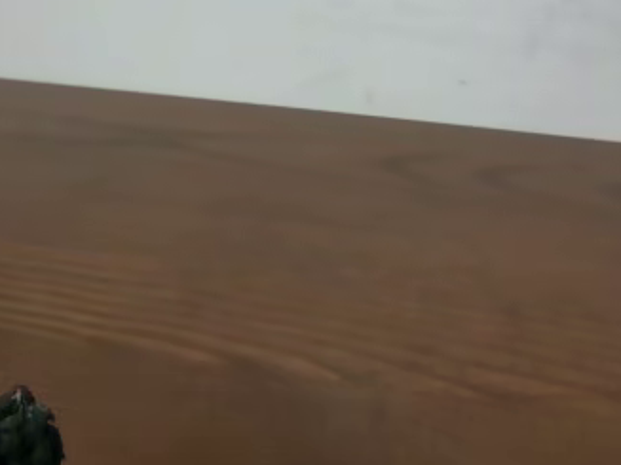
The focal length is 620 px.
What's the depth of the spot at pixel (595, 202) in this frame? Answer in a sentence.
The distance between the lens and the spot at pixel (595, 202) is 47.5 cm.
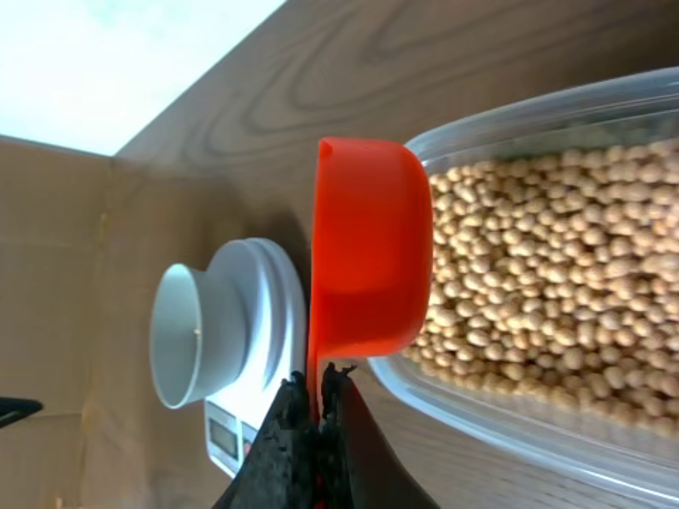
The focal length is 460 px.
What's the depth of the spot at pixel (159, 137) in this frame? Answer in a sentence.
The distance between the lens and the spot at pixel (159, 137) is 76.0 cm.
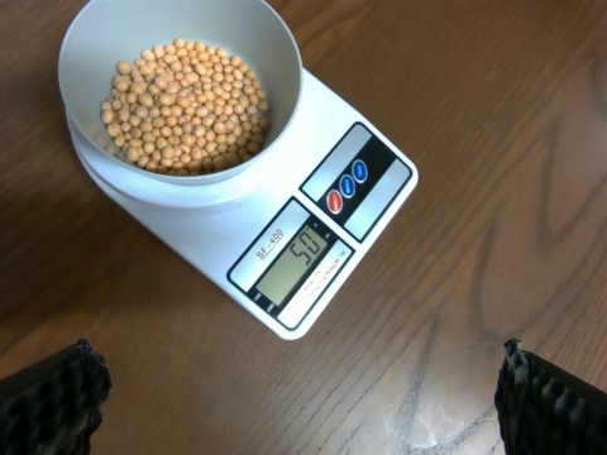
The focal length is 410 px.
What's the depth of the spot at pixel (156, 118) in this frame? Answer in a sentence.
The distance between the lens and the spot at pixel (156, 118) is 23.3 cm.
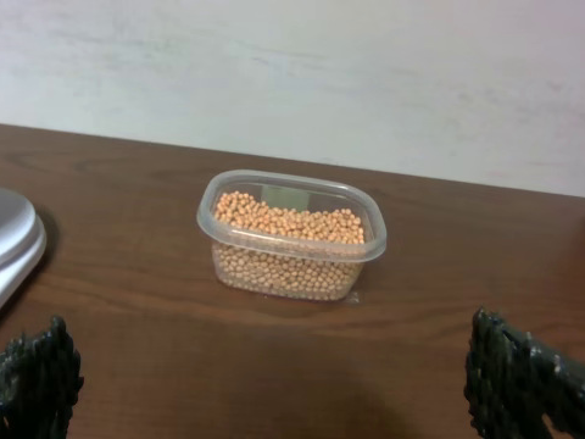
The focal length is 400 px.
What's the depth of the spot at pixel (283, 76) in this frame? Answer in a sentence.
The distance between the lens and the spot at pixel (283, 76) is 55.5 cm.
